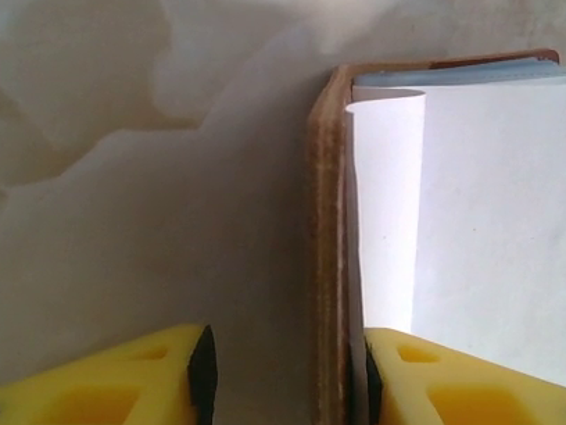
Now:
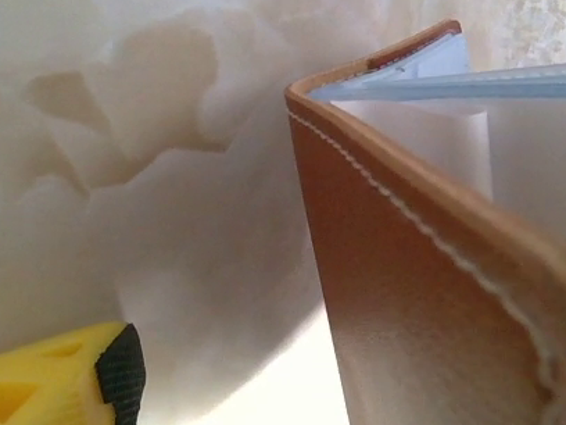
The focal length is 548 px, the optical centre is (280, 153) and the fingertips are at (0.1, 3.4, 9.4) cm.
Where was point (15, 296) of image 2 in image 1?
out of view
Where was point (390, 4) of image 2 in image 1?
out of view
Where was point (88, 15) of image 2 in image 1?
out of view
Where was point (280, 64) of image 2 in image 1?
[265, 17]
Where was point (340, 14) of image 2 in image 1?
out of view
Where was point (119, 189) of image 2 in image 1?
[50, 184]
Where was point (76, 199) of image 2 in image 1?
out of view
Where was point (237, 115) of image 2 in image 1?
[210, 84]
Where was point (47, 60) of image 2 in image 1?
out of view
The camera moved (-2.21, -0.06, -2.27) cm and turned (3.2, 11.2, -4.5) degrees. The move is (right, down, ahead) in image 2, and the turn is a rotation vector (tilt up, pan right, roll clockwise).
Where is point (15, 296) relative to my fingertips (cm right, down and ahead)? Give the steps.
In image 1: out of view, so can't triangulate
Estimated depth ≈ 8.3 cm
Right of the camera = (x - centre x) · depth / focal length = (15 - 280) · 8.3 / 548 = -4.0 cm
Down from the camera = (y - centre y) · depth / focal length = (296 - 153) · 8.3 / 548 = 2.2 cm
Offset = (right, down, depth) - fingertips = (-4.0, 2.2, 8.3) - (0.1, 3.4, 9.4) = (-4.1, -1.2, -1.1) cm
Would the fingertips close on that exact spot? maybe
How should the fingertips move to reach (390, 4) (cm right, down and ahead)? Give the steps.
In image 1: out of view, so can't triangulate
Estimated depth ≈ 17.0 cm
Right of the camera = (x - centre x) · depth / focal length = (390 - 280) · 17.0 / 548 = 3.4 cm
Down from the camera = (y - centre y) · depth / focal length = (4 - 153) · 17.0 / 548 = -4.6 cm
Offset = (right, down, depth) - fingertips = (3.4, -4.6, 17.0) - (0.1, 3.4, 9.4) = (3.3, -8.0, 7.6) cm
Would the fingertips close on that exact spot? no
